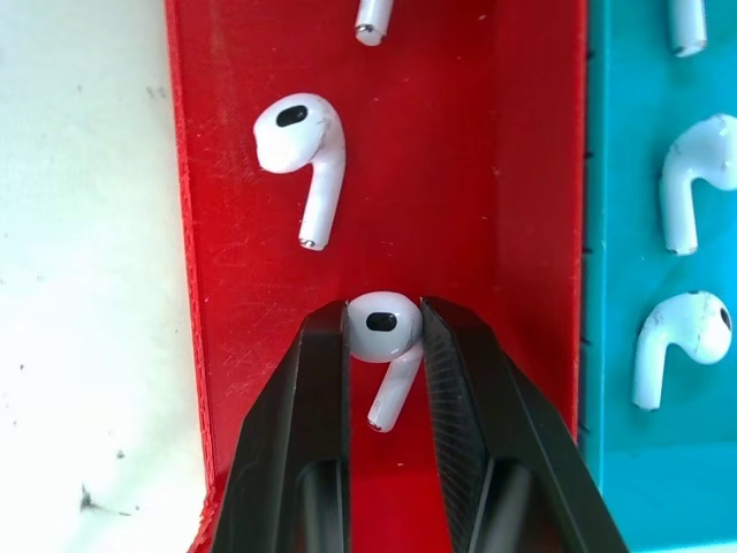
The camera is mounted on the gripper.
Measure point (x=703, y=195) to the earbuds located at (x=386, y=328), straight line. around 3.6 in
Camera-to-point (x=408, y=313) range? around 3.7 in
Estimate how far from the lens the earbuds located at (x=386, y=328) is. around 3.7 in
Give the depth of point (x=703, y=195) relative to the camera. around 4.6 in
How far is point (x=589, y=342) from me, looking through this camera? around 3.5 in
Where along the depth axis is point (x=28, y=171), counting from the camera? around 4.1 in
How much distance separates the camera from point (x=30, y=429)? around 4.5 in
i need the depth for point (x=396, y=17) around 4.0 in
